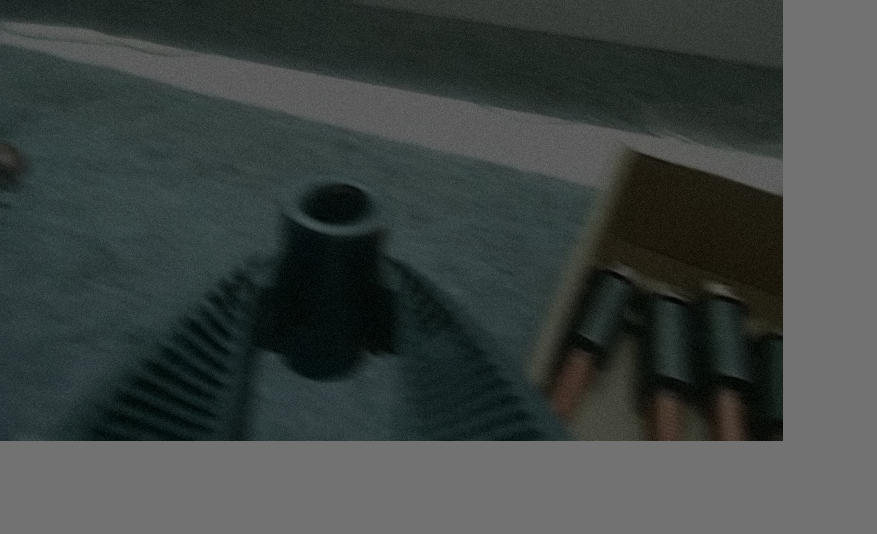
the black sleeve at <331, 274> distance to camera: 0.110 meters
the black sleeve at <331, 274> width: 0.019 meters
